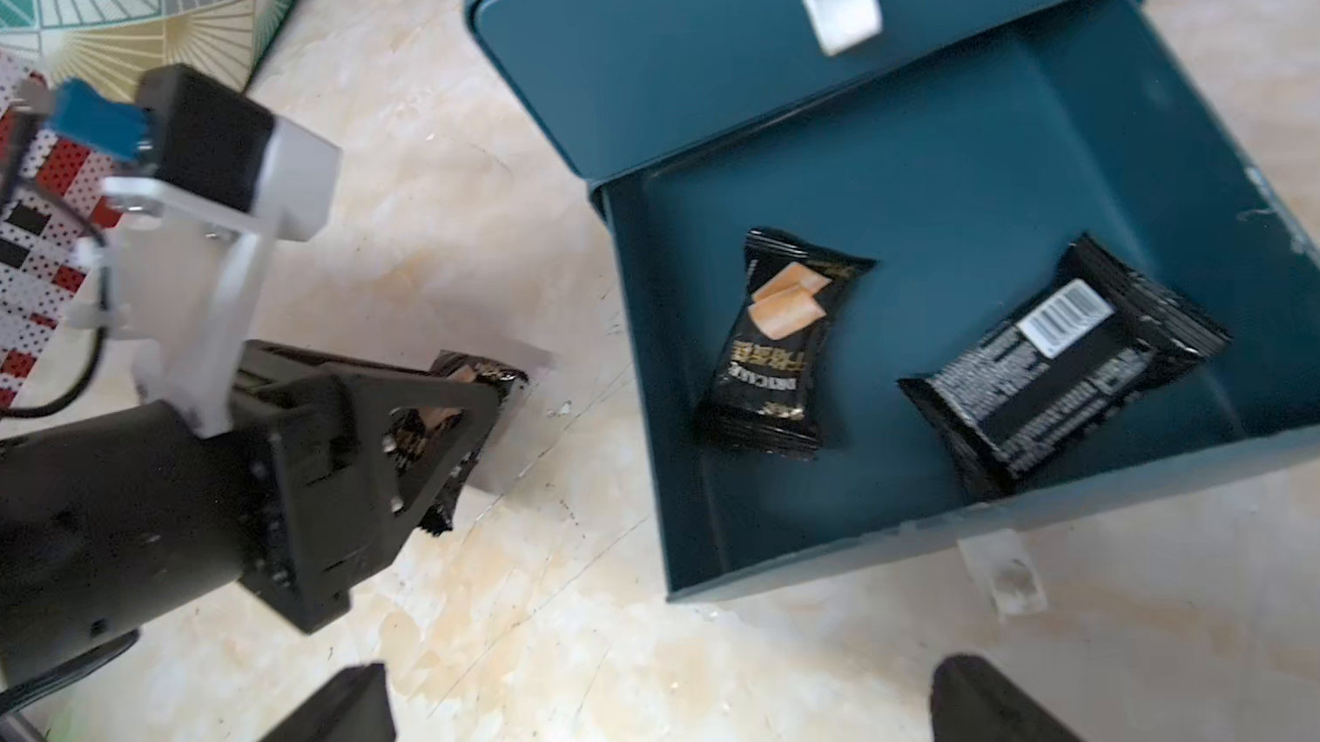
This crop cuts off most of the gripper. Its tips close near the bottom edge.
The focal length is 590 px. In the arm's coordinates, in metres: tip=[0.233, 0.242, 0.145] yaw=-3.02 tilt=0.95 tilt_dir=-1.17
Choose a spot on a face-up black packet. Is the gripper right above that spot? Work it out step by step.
Face-up black packet: at (1104, 338)
Where the gripper would land: (788, 691)
Error right in the picture ≈ 0.117 m
Error up in the picture ≈ 0.102 m
Picture right, in the arm's axes = (cos(yaw), sin(yaw)) = (cos(-3.02), sin(-3.02)) = (-0.993, -0.121)
Picture up, in the arm's axes = (-sin(yaw), cos(yaw)) = (0.121, -0.993)
Move = error right · picture right + error up · picture up = 0.117 · (-0.993, -0.121) + 0.102 · (0.121, -0.993) = (-0.104, -0.115) m
Goal = tip + move = (0.233, 0.242) + (-0.104, -0.115) = (0.129, 0.127) m
Length of the move = √((-0.104)² + (-0.115)²) = 0.155 m
Lined up (within 0.02 m)? 0.155 ≥ 0.02, so no
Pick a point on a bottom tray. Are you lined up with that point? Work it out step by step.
Bottom tray: at (1046, 131)
Where the gripper would land: (788, 691)
Error right in the picture ≈ 0.125 m
Error up in the picture ≈ 0.195 m
Picture right, in the arm's axes = (cos(yaw), sin(yaw)) = (cos(-3.02), sin(-3.02)) = (-0.993, -0.121)
Picture up, in the arm's axes = (-sin(yaw), cos(yaw)) = (0.121, -0.993)
Move = error right · picture right + error up · picture up = 0.125 · (-0.993, -0.121) + 0.195 · (0.121, -0.993) = (-0.101, -0.209) m
Goal = tip + move = (0.233, 0.242) + (-0.101, -0.209) = (0.132, 0.033) m
Length of the move = √((-0.101)² + (-0.209)²) = 0.232 m
Lined up (within 0.02 m)? 0.232 ≥ 0.02, so no
